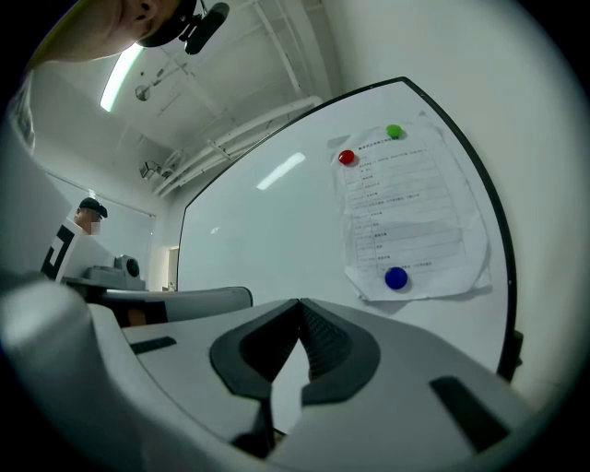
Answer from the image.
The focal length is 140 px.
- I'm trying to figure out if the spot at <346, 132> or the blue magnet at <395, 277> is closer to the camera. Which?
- the blue magnet at <395, 277>
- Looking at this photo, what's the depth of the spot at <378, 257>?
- 174 mm
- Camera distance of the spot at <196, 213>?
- 594 mm
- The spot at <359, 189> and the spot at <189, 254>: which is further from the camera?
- the spot at <189, 254>
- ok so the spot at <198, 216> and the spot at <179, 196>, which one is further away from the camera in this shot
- the spot at <179, 196>
